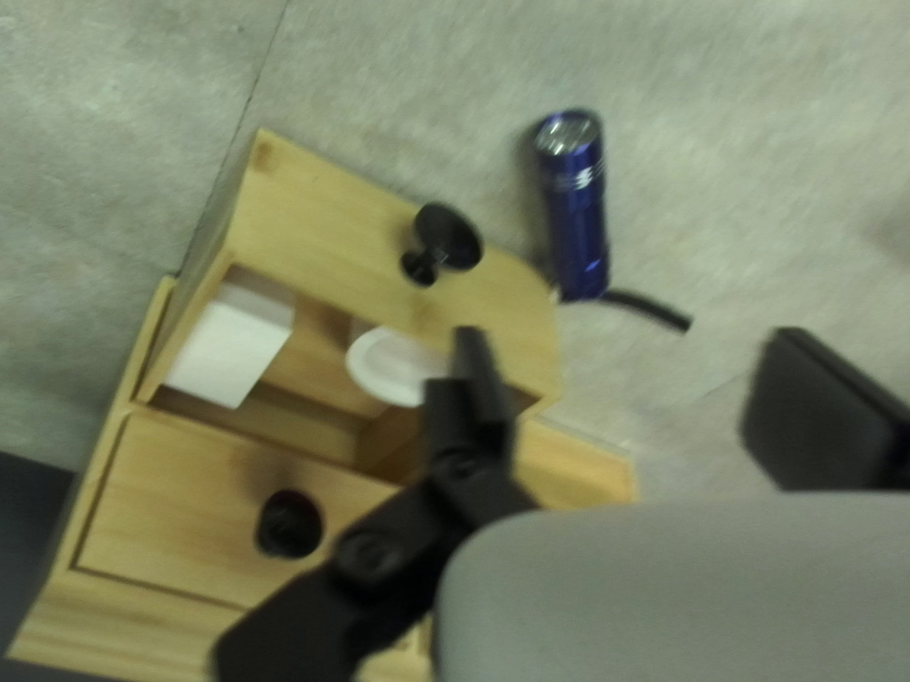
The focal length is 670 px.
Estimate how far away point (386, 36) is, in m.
0.24
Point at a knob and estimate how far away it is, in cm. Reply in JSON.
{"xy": [446, 237], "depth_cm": 25.6}
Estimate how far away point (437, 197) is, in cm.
30.2
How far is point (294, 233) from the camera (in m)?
0.25
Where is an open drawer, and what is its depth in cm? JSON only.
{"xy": [325, 228], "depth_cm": 26.1}
